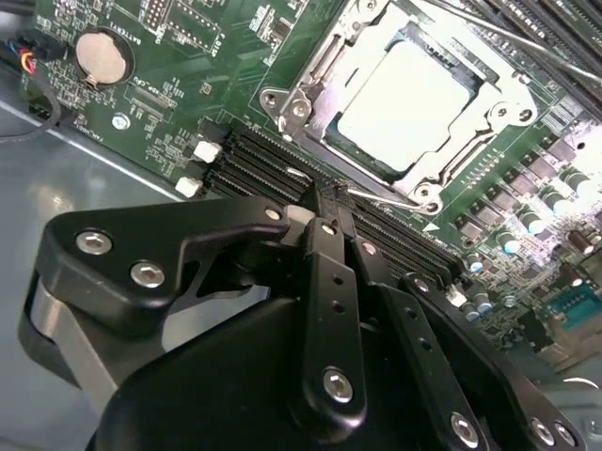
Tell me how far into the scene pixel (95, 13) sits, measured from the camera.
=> 5.7 in
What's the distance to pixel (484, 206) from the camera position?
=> 7.0 in
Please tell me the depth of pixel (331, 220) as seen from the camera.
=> 5.1 in
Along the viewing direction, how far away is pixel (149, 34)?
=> 5.8 in
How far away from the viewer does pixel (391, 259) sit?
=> 8.0 in
